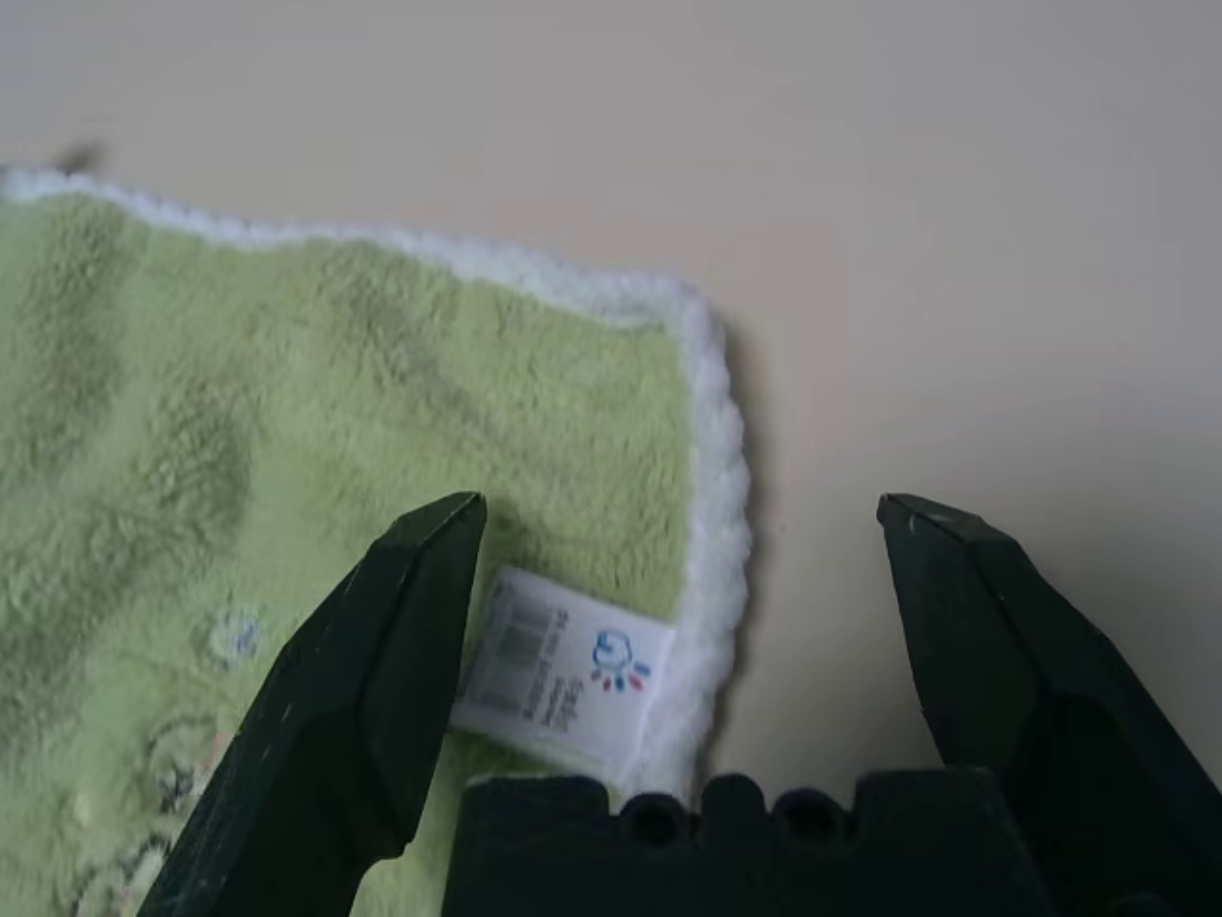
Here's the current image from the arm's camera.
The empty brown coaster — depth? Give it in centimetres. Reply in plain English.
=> I can't see the empty brown coaster here.
Find the small white label and give the pixel.
=> (564, 669)
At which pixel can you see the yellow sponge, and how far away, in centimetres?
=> I can't spot any yellow sponge.
